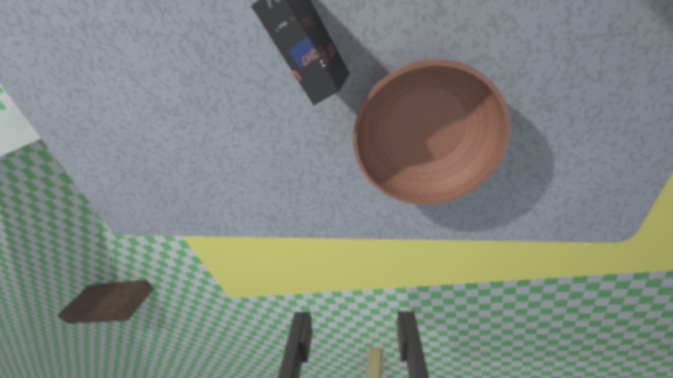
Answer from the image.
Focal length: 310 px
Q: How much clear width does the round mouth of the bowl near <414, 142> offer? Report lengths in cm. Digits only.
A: 12.4
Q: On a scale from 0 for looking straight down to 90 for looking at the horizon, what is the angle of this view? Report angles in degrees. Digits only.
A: 35
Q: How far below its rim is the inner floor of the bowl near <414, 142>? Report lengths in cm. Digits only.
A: 3.3
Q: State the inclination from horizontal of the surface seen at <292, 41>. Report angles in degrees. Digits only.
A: 0
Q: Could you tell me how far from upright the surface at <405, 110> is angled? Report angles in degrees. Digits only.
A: 90
